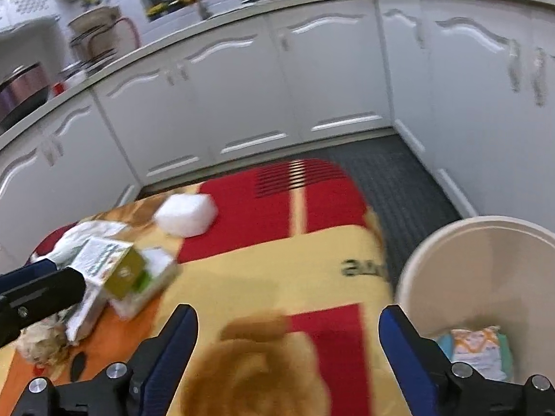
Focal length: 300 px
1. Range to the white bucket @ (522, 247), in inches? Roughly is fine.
12 inches
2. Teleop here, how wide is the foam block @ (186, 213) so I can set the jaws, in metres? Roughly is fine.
0.05 metres
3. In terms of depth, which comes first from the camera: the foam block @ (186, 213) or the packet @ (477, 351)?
the foam block
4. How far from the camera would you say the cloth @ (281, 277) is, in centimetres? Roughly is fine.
25 centimetres
